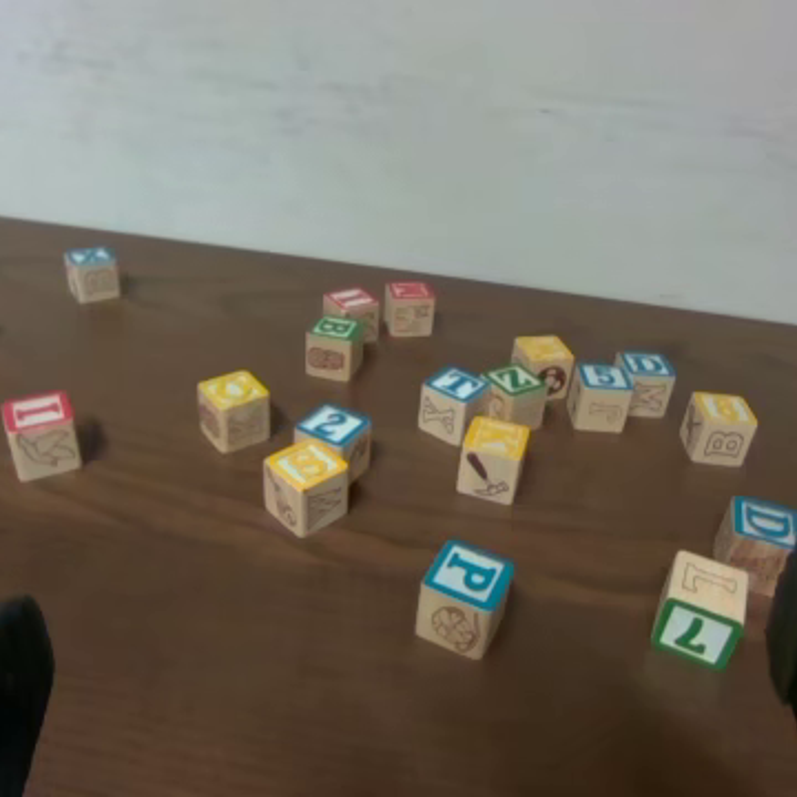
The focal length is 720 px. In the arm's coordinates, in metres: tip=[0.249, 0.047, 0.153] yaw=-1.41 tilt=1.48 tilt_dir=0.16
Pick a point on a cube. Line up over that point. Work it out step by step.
Cube: pixel (468, 576)
Going straight down, the gripper lands: below the picture
Offset right in the picture ≈ 0.031 m
Offset up in the picture ≈ 0.147 m
Picture right, in the arm's axes = (cos(yaw), sin(yaw)) = (cos(-1.41), sin(-1.41)) = (0.160, -0.987)
Picture up, in the arm's axes = (-sin(yaw), cos(yaw)) = (0.987, 0.160)
Move = offset right × picture right + offset up × picture up = 0.031 × (0.160, -0.987) + 0.147 × (0.987, 0.160) = (0.150, -0.007) m
New position = tip + move = (0.249, 0.047) + (0.150, -0.007) = (0.399, 0.040) m
Length of the move = √(0.150² + (-0.007)²) = 0.150 m
Lined up before the move (within 0.02 m)? 0.150 ≥ 0.02, so no
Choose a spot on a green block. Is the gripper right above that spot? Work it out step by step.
Green block: pixel (694, 632)
Going straight down, the gripper lands: below the picture
Offset right in the picture ≈ 0.124 m
Offset up in the picture ≈ 0.138 m
Picture right, in the arm's axes = (cos(yaw), sin(yaw)) = (cos(-1.41), sin(-1.41)) = (0.160, -0.987)
Picture up, in the arm's axes = (-sin(yaw), cos(yaw)) = (0.987, 0.160)
Move = offset right × picture right + offset up × picture up = 0.124 × (0.160, -0.987) + 0.138 × (0.987, 0.160) = (0.156, -0.100) m
New position = tip + move = (0.249, 0.047) + (0.156, -0.100) = (0.405, -0.053) m
Length of the move = √(0.156² + (-0.100)²) = 0.185 m
Lined up (within 0.02 m)? 0.185 ≥ 0.02, so no
